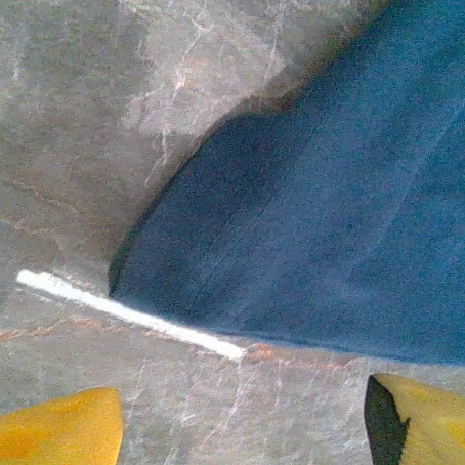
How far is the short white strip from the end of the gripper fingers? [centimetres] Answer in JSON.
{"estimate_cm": 5.8}

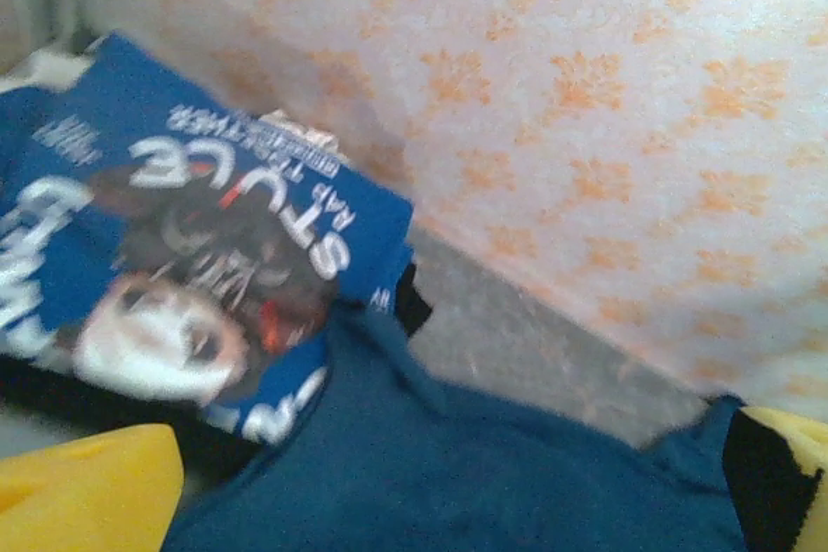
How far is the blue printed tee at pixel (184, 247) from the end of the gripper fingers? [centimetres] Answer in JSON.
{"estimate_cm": 28.7}

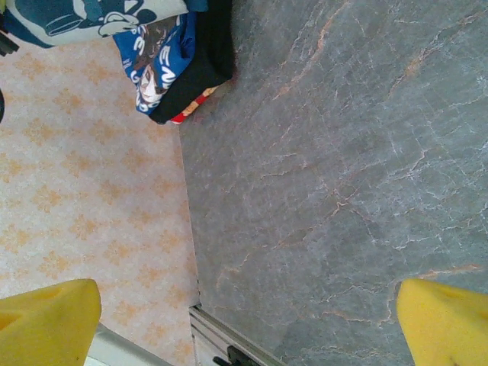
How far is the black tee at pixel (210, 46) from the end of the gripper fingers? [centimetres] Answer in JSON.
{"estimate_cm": 42.5}

